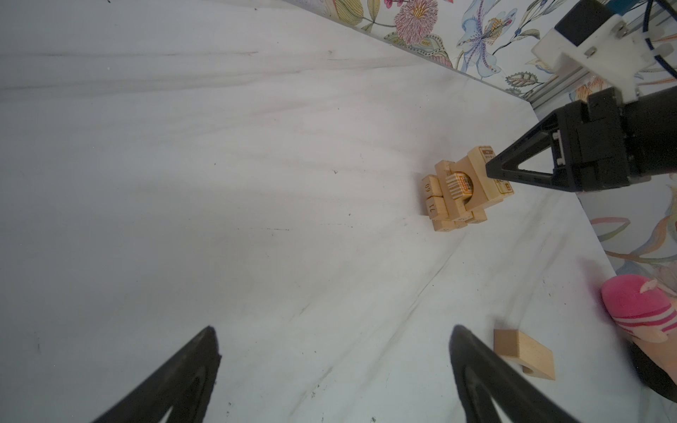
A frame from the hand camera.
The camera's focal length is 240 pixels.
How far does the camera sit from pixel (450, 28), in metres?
approx. 0.505 m
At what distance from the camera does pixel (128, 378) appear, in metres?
approx. 0.157 m
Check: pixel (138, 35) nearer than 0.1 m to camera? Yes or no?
no
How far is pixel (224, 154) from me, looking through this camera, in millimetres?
approx. 240 mm
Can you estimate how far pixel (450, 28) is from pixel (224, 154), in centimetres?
approx. 53.8 cm
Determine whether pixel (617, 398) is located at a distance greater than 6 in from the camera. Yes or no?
yes
